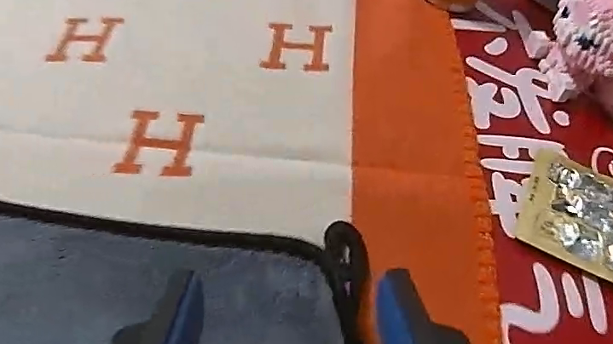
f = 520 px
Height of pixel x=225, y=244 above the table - 15 millimeters
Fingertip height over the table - 112 millimeters
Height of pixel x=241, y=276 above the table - 15 millimeters
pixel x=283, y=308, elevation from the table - 17 millimeters
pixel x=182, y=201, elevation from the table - 0 millimeters
